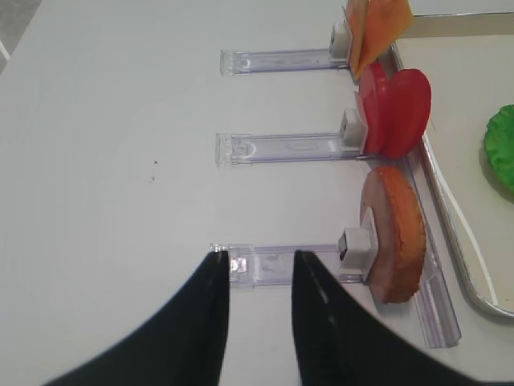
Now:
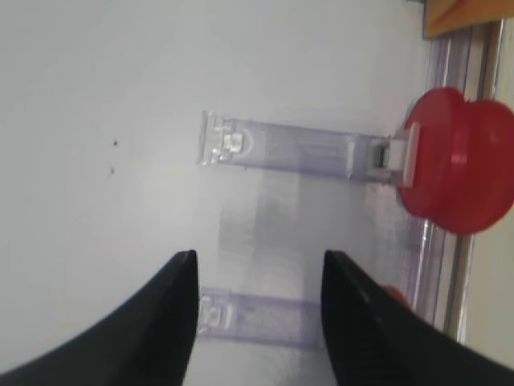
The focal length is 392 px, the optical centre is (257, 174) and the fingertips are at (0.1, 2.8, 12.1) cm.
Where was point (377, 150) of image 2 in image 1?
[342, 129]
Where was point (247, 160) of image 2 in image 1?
[253, 158]
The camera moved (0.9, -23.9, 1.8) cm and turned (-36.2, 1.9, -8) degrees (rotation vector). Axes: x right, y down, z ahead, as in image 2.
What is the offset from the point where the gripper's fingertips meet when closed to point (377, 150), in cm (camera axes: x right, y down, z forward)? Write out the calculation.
In image 1: (342, 129)
Lens distortion: small
With the camera's turn undone = (342, 129) rotated by (36.2, -1.9, 8) degrees = (383, -167)
Parallax in y = -167 - 150 = -317 px
Pixels from centre = -167 - 174 = -341 px
Depth = (focal length * move down - pixels from centre * move ahead) / parallax = (392 * (-23.9) - (-341) * 1.8) / (-317) = (-9368.8 - (-613.8)) / (-317) = -8755 / (-317) = 27.6 cm
Right of the camera = (x - centre x) * depth / focal length = (377 - 257) * 27.6 / 392 = 8.4 cm
Down from the camera = (y - centre y) * depth / focal length = (150 - 174) * 27.6 / 392 = -1.7 cm
From the fingertips = (right, down, depth) - fingertips = (8.4, -1.7, 27.6) - (0.1, 2.8, 12.1) = (8.3, -4.5, 15.5) cm
Between the fingers? no
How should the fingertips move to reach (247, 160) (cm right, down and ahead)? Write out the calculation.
In image 1: (253, 158)
Lens distortion: small
With the camera's turn undone = (253, 158) rotated by (36.2, -1.9, 8) degrees = (261, -139)
Parallax in y = -139 - 160 = -299 px
Pixels from centre = -139 - 174 = -313 px
Depth = (focal length * move down - pixels from centre * move ahead) / parallax = (392 * (-23.9) - (-313) * 1.8) / (-299) = (-9368.8 - (-563.4)) / (-299) = -8805.4 / (-299) = 29.4 cm
Right of the camera = (x - centre x) * depth / focal length = (247 - 257) * 29.4 / 392 = -0.8 cm
Down from the camera = (y - centre y) * depth / focal length = (160 - 174) * 29.4 / 392 = -1.0 cm
From the fingertips = (right, down, depth) - fingertips = (-0.8, -1.0, 29.4) - (0.1, 2.8, 12.1) = (-0.9, -3.8, 17.3) cm
Between the fingers? no
